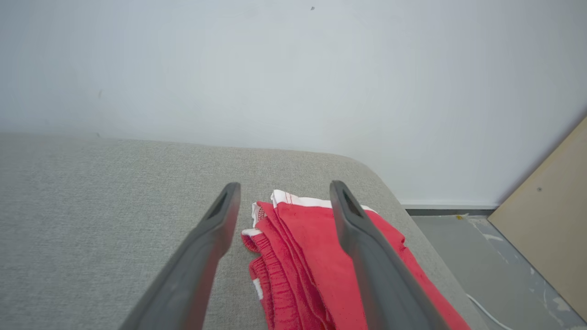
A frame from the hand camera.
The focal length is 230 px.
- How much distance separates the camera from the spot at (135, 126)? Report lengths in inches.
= 17.7
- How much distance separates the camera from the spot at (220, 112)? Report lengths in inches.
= 18.2
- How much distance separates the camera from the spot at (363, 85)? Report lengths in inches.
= 18.7
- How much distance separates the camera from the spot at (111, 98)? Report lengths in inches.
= 16.2
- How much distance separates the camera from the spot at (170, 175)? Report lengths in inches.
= 10.0
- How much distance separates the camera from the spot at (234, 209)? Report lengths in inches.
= 3.8
